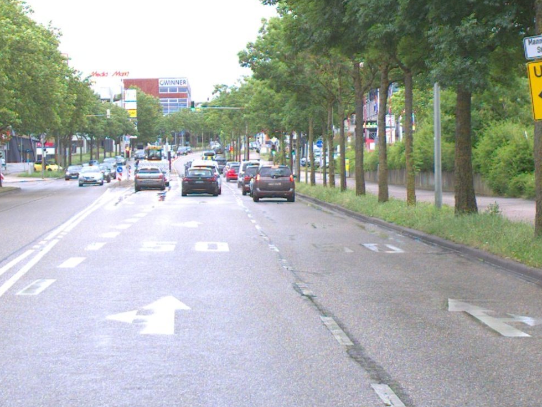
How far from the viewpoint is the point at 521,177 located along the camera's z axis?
7044 centimetres

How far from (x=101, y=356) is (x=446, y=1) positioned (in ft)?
77.2

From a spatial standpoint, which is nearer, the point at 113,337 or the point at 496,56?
the point at 113,337

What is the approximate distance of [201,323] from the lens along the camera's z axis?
1848 cm

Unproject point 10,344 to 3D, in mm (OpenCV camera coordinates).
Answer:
(-2226, 1193, 16204)

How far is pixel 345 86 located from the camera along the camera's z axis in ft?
249

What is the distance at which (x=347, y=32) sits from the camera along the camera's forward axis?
1600 inches

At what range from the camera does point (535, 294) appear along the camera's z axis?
76.3ft

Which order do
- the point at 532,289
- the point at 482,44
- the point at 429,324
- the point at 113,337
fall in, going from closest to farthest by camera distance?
the point at 113,337, the point at 429,324, the point at 532,289, the point at 482,44

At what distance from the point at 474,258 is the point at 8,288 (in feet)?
35.1

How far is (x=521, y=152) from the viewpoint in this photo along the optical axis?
2808 inches

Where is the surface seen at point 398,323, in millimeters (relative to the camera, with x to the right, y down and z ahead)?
(1267, 1177, 18828)

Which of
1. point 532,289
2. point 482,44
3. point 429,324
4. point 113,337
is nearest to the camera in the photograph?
point 113,337

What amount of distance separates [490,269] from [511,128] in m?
45.8

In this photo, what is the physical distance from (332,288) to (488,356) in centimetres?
865

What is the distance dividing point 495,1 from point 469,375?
24.3 metres

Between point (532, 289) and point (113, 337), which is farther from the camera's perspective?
point (532, 289)

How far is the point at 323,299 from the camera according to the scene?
72.7ft

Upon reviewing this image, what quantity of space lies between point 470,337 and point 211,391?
183 inches

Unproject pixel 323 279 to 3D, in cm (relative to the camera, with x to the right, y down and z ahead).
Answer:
(72, 104, 2609)

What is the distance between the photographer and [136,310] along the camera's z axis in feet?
65.3

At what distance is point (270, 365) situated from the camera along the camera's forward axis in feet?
48.4
